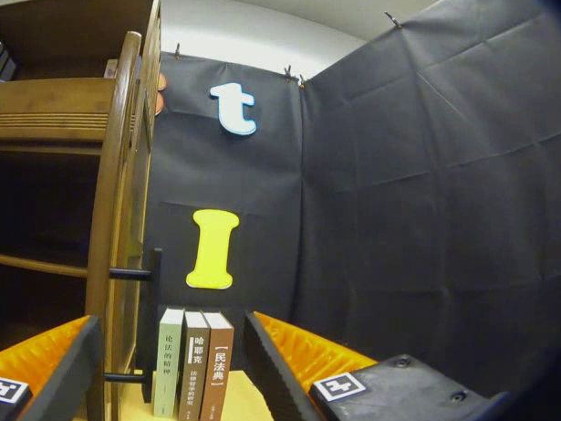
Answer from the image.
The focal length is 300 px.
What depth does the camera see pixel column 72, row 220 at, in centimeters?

63.6

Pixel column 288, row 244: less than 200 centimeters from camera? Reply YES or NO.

YES

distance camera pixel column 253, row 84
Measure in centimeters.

121.4

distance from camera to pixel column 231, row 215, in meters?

1.057

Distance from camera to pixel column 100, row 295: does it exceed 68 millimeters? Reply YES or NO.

YES

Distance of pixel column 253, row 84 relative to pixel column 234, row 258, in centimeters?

85.4

